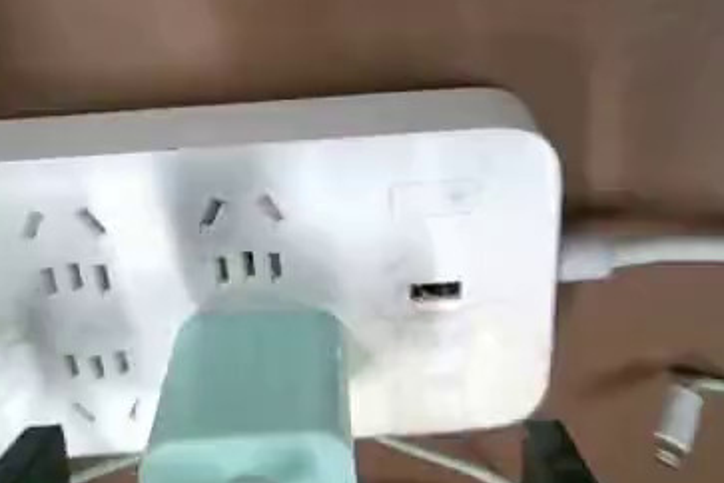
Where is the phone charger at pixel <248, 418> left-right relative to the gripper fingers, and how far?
Left 11 mm
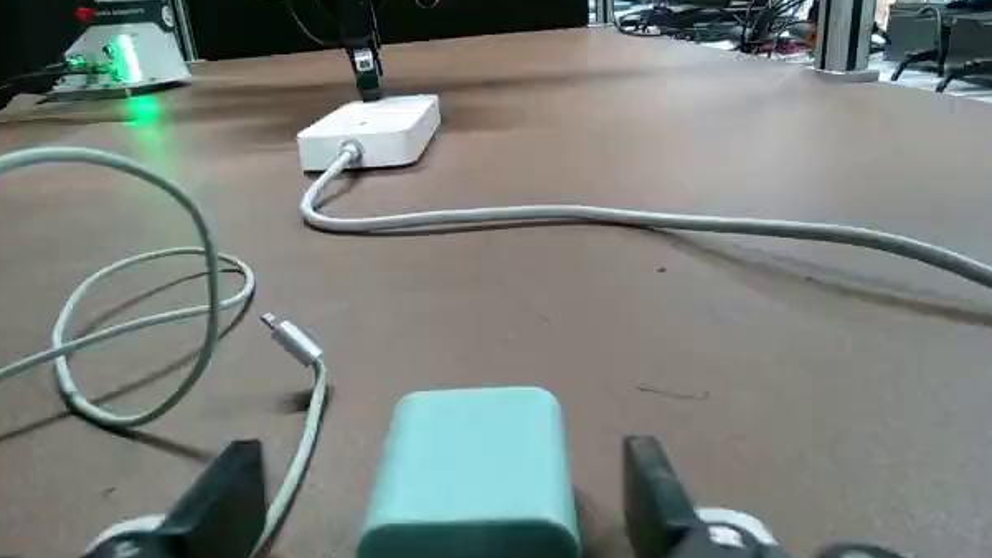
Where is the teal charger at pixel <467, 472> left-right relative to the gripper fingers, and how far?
Right 5 mm
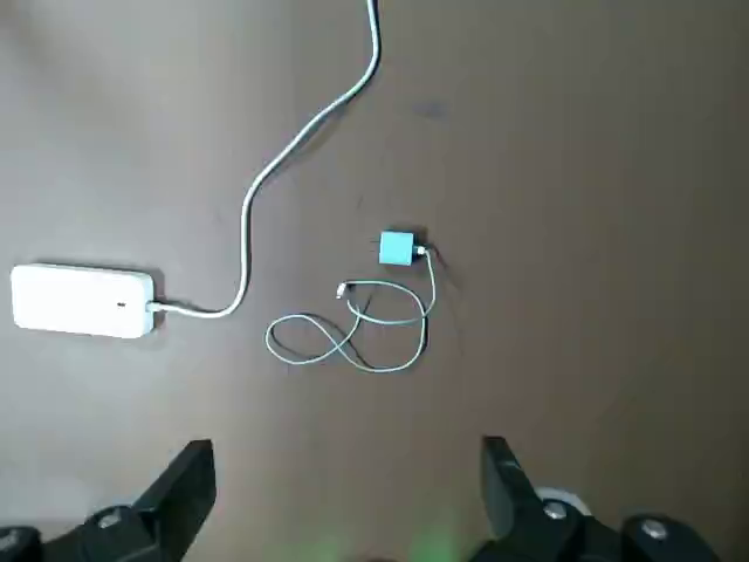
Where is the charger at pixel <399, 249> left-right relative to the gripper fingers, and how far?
Right 38 mm
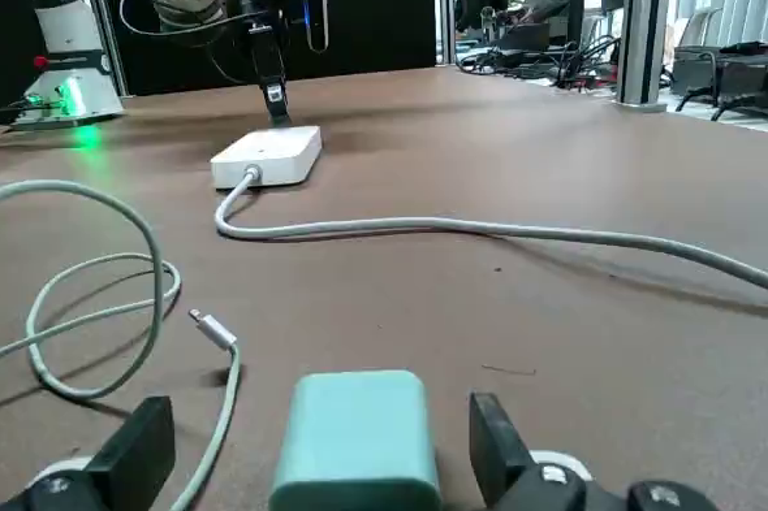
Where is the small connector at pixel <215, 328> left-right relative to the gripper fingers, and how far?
Left 49 mm
